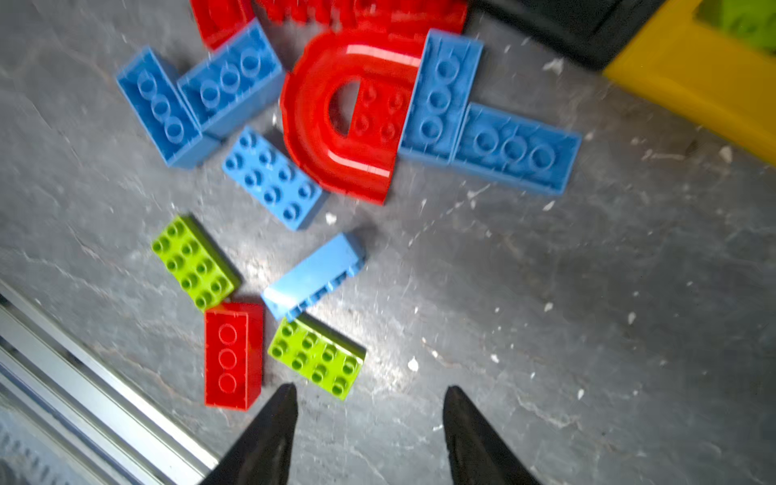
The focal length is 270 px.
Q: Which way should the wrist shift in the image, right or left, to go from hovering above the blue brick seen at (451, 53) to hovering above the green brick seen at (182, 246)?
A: Left
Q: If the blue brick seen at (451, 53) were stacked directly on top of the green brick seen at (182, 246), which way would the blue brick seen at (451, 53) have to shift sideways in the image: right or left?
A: Left
